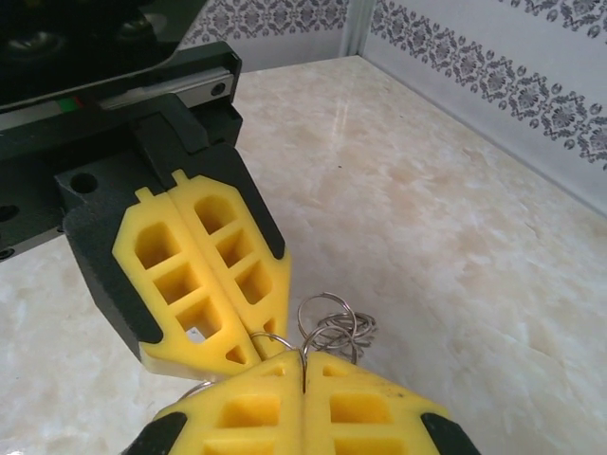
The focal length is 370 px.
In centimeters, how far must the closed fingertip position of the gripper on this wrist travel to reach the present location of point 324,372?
1.3

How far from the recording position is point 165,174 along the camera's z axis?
0.335ft

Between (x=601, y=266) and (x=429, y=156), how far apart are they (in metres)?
0.252

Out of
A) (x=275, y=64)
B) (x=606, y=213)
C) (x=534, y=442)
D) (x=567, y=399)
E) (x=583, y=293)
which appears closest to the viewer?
(x=534, y=442)

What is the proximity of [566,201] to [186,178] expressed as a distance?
1.864ft

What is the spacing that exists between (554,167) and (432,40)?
0.310 metres

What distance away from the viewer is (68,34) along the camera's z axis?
0.070m

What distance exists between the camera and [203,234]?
10.4cm

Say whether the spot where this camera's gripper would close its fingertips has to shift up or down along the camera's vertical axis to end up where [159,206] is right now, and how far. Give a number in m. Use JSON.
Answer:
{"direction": "up", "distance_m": 0.042}

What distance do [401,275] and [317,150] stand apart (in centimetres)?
22.9

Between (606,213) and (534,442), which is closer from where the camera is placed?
(534,442)

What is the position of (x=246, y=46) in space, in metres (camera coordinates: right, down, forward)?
(-0.110, -0.352, 0.707)

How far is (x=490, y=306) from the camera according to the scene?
37.4 cm

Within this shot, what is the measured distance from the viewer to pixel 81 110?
9.9cm

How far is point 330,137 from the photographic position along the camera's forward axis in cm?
55.4

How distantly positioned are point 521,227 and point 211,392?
49.1cm

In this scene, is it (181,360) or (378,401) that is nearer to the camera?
(378,401)

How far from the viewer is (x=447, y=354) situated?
0.334m

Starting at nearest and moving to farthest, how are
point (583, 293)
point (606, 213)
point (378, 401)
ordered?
point (378, 401) < point (583, 293) < point (606, 213)

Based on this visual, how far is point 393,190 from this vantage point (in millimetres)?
485

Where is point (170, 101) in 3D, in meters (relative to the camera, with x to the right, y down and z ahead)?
(-0.039, -0.038, 0.110)

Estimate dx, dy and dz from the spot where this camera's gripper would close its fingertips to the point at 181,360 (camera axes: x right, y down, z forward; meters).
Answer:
(-0.032, -0.002, 0.003)

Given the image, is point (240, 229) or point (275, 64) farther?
point (275, 64)

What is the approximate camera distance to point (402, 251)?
41.3cm

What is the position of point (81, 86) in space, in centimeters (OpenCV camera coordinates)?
(-5.8, -3.8, 9.6)

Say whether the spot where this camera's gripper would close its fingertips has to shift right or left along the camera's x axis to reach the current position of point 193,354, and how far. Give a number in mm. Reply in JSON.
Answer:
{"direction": "left", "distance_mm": 29}

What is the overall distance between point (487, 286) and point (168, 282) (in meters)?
0.375
